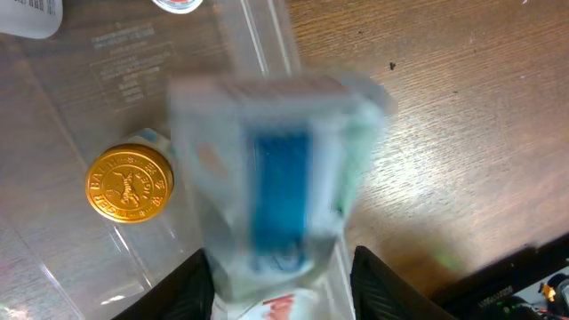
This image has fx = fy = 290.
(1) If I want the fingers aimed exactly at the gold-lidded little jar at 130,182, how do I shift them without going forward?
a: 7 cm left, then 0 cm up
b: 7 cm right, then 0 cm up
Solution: a
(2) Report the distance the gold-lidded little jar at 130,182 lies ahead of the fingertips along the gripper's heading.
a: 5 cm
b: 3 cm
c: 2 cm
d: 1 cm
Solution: a
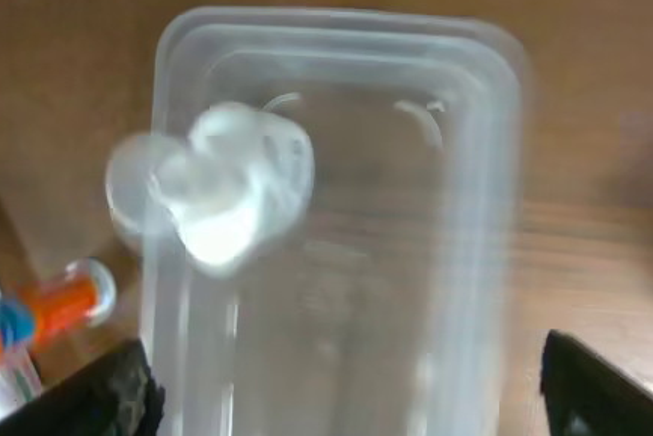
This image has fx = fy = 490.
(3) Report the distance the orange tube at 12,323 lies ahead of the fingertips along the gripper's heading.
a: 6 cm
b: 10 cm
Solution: b
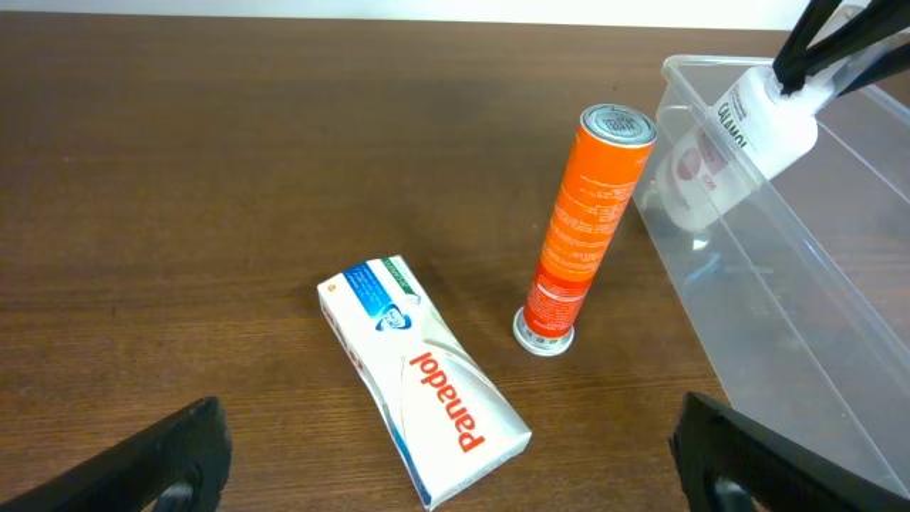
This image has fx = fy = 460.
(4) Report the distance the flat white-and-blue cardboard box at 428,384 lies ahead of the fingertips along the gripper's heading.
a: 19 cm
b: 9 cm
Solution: b
